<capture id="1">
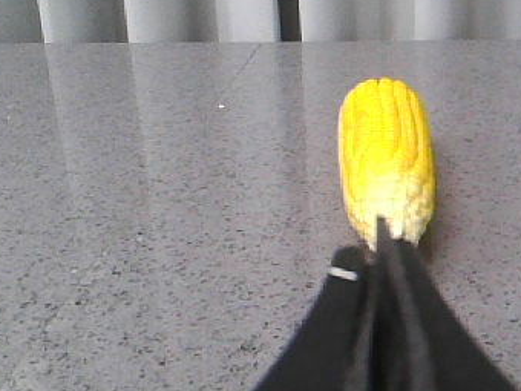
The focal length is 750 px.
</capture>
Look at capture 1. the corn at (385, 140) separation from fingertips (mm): 251
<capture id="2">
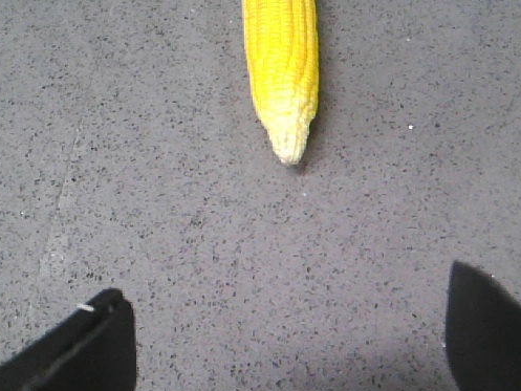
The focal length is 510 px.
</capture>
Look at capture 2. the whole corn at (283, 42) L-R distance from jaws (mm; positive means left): 5
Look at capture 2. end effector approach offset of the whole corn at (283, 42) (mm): 232
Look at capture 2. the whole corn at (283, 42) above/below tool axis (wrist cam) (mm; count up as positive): 39
